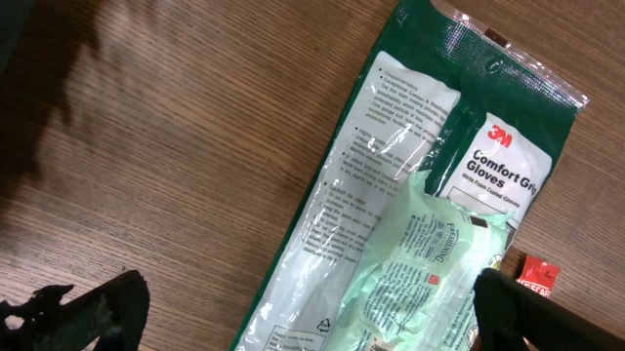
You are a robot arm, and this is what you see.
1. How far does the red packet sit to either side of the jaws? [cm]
14.5 cm to the right
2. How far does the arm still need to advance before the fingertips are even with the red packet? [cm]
approx. 8.2 cm
